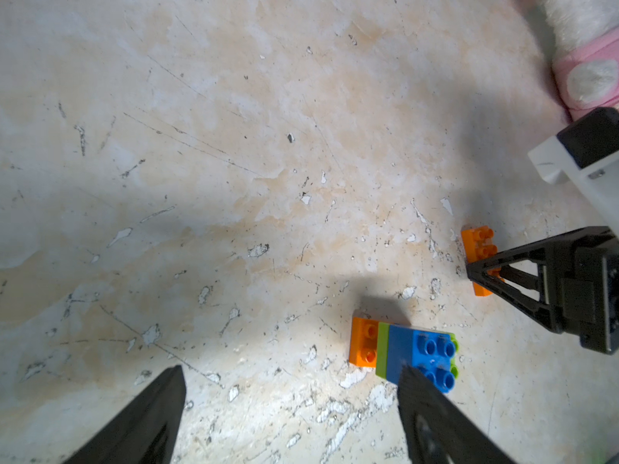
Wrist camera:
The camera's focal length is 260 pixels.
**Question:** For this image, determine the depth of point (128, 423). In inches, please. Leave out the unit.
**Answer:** 2.3

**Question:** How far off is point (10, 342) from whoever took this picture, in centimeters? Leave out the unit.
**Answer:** 11.4

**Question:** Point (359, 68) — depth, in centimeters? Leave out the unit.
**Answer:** 24.7

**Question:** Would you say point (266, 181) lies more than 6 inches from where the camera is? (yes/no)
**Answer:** Yes.

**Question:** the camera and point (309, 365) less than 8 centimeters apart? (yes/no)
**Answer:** No.

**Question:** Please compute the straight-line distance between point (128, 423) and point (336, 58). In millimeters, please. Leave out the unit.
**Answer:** 267

